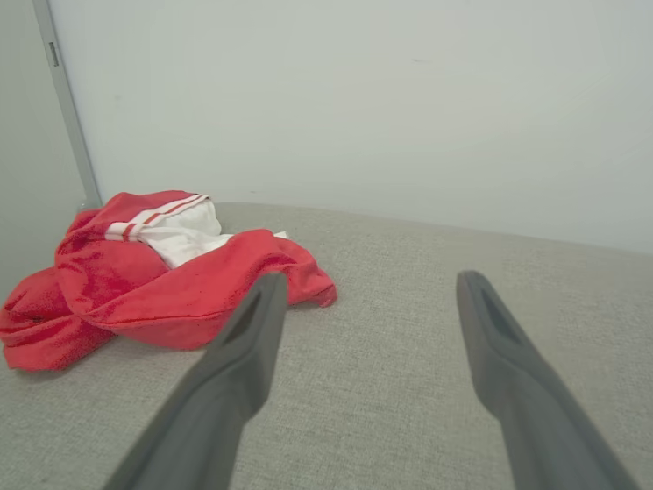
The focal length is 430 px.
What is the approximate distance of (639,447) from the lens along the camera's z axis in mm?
208

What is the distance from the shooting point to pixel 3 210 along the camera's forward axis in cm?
72.6

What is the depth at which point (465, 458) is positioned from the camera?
0.705ft

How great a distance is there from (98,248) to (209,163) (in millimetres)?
493

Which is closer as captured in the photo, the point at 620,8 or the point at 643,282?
the point at 643,282

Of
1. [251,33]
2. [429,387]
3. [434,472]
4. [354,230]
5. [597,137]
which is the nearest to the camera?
[434,472]

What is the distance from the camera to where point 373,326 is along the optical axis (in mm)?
310

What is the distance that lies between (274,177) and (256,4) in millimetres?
257

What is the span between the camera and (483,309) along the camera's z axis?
0.280 feet

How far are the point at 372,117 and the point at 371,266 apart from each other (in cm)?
33.2

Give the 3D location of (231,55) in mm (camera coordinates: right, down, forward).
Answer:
(-142, -287, 678)

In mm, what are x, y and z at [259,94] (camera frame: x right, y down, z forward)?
(-102, -234, 690)

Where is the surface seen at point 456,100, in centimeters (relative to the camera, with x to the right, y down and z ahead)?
(18.2, -20.5, 59.1)

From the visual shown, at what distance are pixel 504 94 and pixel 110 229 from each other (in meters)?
0.503

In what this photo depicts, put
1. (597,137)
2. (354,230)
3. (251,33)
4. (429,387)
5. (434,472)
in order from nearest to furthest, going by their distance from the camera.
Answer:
1. (434,472)
2. (429,387)
3. (354,230)
4. (597,137)
5. (251,33)

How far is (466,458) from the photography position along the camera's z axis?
0.215 m

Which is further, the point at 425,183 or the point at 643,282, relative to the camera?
the point at 425,183

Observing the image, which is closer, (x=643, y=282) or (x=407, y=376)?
(x=407, y=376)

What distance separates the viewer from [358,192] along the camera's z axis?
0.707 metres

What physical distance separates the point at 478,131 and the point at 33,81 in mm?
698

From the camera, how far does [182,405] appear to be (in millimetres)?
71

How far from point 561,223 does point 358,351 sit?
1.564ft

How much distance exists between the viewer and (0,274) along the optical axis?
73.6 centimetres
